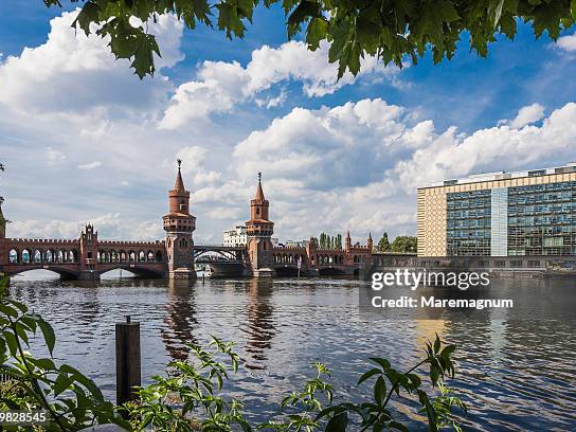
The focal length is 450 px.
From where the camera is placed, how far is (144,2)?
316 centimetres

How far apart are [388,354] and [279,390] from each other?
8.36 meters

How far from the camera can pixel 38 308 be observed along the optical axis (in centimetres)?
4377

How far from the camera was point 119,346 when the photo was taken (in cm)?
1141

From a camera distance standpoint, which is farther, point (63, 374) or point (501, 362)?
point (501, 362)

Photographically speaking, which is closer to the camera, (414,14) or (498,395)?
(414,14)

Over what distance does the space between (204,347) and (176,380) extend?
2179 centimetres

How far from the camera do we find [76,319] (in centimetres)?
3669

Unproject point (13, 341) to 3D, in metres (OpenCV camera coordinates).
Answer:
(-1.41, 0.65, 2.35)

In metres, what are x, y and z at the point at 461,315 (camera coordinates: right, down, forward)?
(16.20, 9.27, 41.42)

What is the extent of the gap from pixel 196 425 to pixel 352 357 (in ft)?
43.8

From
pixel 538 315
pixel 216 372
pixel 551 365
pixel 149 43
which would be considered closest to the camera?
pixel 149 43

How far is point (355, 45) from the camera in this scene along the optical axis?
111 inches

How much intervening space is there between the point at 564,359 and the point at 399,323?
1283cm

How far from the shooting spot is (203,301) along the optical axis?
172 feet

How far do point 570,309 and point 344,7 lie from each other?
50.6 metres

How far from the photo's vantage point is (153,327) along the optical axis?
3245 cm

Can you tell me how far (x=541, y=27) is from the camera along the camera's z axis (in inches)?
108

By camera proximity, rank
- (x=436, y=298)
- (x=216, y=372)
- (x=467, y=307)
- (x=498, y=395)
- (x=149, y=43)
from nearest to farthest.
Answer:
1. (x=149, y=43)
2. (x=216, y=372)
3. (x=498, y=395)
4. (x=467, y=307)
5. (x=436, y=298)

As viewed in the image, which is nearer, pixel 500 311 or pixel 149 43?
pixel 149 43

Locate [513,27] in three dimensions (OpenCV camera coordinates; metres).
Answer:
(1.75, -1.47, 3.44)

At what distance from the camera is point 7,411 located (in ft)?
11.7

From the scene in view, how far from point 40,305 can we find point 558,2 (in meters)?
53.1
